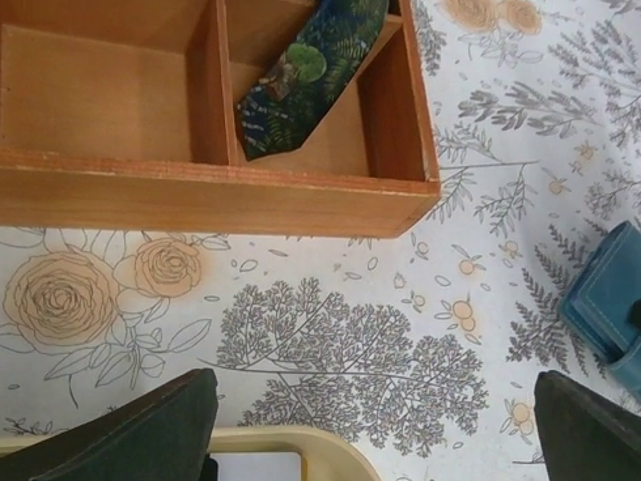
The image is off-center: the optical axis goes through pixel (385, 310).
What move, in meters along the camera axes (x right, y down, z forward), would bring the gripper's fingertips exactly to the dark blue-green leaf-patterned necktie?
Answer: (-0.043, -0.108, 0.098)
